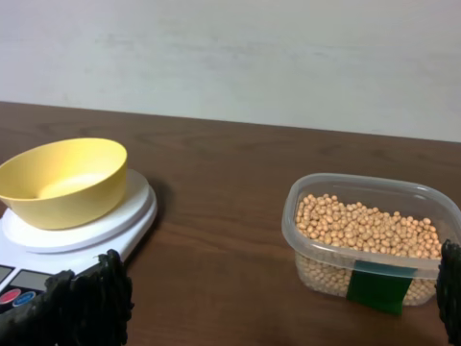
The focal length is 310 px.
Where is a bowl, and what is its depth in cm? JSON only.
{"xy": [59, 183], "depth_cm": 34.5}
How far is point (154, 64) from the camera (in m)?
0.597
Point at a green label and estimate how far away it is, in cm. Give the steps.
Pixel: (376, 289)
Edges: (352, 277), (405, 292)
Apparent size = √((405 − 352)² + (292 − 277)²) = 55 px
True size ≈ 4.6 cm
Distance from the camera = focal length × true size ÷ apparent size = 310 × 4.6 ÷ 55 = 25.9 cm
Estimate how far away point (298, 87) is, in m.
0.581
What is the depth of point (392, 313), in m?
0.273
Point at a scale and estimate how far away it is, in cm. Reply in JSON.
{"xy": [22, 254], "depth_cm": 29.2}
